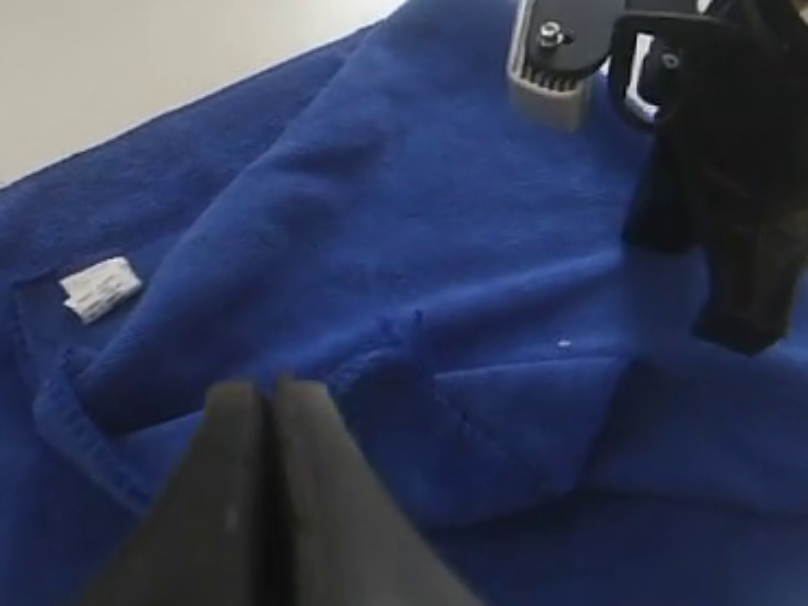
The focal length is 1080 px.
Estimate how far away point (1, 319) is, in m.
0.398
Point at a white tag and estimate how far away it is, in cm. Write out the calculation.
Position in the image: (97, 288)
Edges: (67, 307), (131, 268)
Size in pixels = sqrt((131 - 67)**2 + (307 - 268)**2) = 75 px
Actual size ~ 2.8 cm
Distance = focal length * actual size / size in pixels = 1080 * 2.8 / 75 = 40.3 cm
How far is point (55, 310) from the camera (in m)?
0.399
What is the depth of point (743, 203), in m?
0.305
